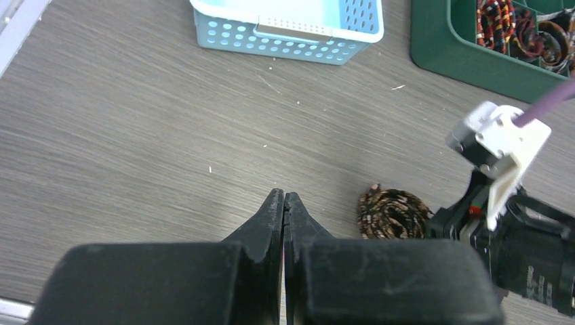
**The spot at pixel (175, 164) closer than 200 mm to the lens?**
nope

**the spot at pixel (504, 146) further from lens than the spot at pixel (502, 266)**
nope

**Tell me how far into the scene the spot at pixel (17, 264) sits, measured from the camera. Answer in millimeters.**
262 mm

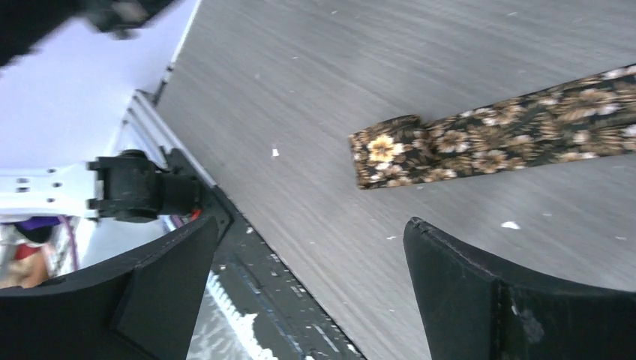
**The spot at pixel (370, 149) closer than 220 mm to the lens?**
nope

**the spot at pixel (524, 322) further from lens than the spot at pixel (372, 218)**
nope

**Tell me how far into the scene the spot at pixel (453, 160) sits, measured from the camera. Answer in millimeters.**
291 mm

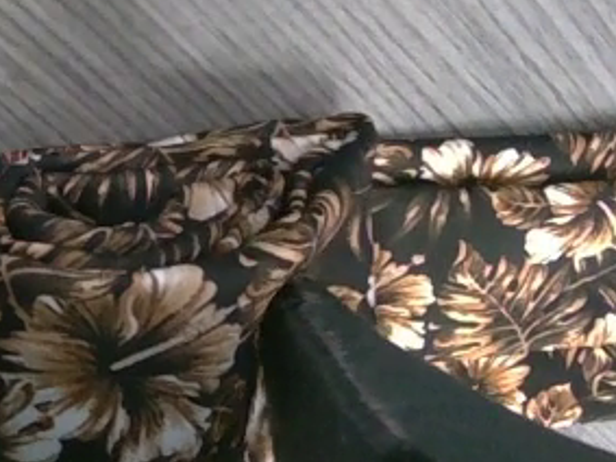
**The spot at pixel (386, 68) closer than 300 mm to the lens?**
yep

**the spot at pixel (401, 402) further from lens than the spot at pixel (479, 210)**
nope

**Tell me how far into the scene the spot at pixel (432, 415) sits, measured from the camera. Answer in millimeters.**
89 mm

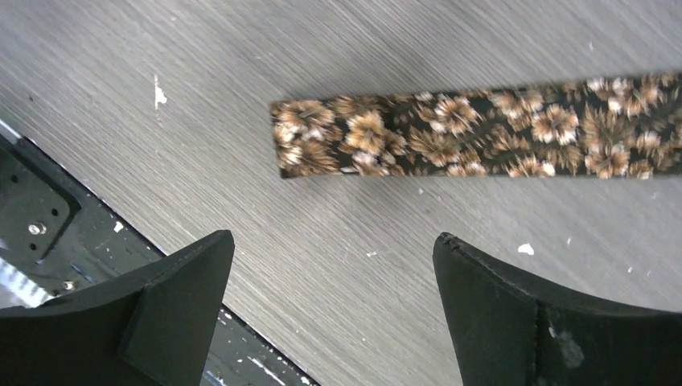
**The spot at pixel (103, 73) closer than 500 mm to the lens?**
yep

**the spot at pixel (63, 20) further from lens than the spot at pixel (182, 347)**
yep

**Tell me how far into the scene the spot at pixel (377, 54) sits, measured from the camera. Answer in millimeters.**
222 mm

